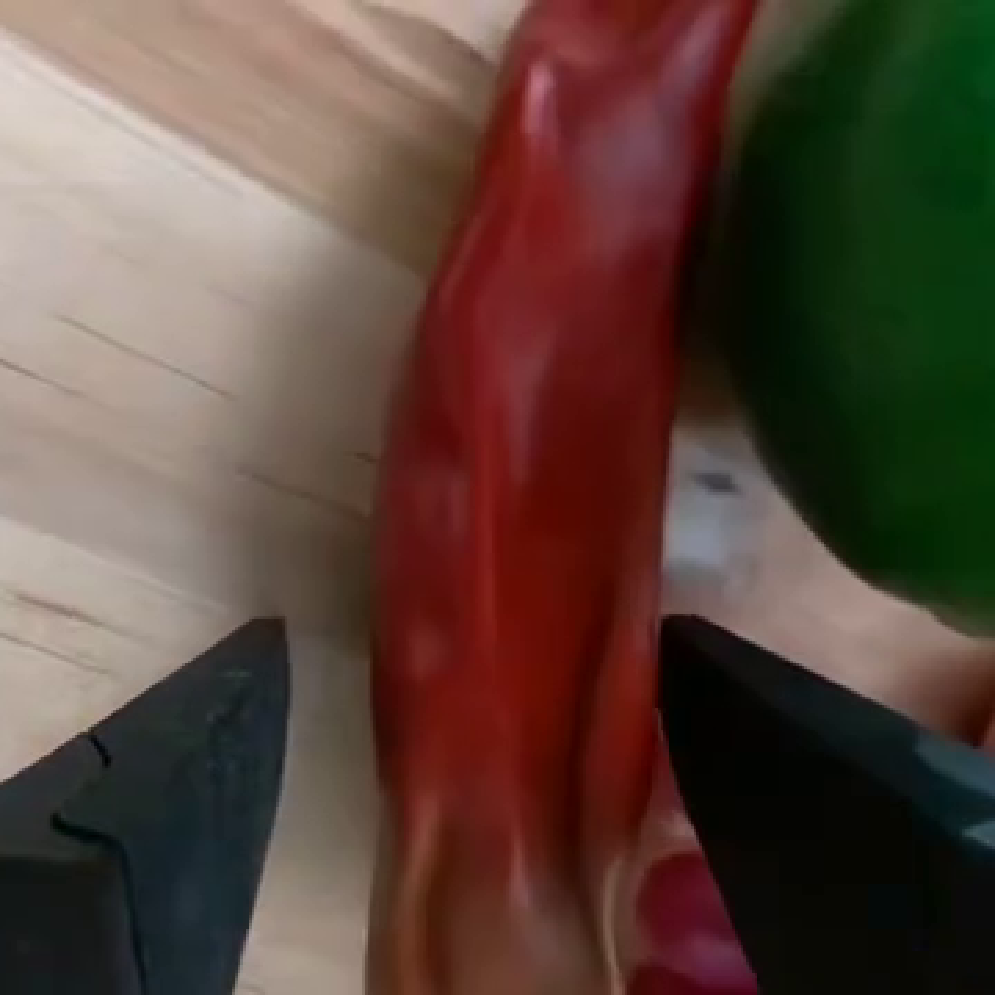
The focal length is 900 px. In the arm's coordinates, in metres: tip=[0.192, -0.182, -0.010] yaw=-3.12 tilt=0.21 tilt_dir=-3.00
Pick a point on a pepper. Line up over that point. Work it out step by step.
Pepper: pixel (520, 507)
Spot straight below the gripper: (485, 649)
Gap right in the picture ~ -0.001 m
Gap up in the picture ~ 0.022 m
Picture right, in the arm's axes = (cos(yaw), sin(yaw)) = (cos(-3.12), sin(-3.12)) = (-1.000, -0.022)
Picture up, in the arm's axes = (-sin(yaw), cos(yaw)) = (0.022, -1.000)
Move = gap right * picture right + gap up * picture up = -0.001 * (-1.000, -0.022) + 0.022 * (0.022, -1.000) = (0.001, -0.022) m
Target = tip + move = (0.192, -0.182) + (0.001, -0.022) = (0.193, -0.204) m
Distance to move = sqrt(0.001**2 + (-0.022)**2) = 0.022 m
Lined up already (within 0.02 m)? 0.022 >= 0.02, so no
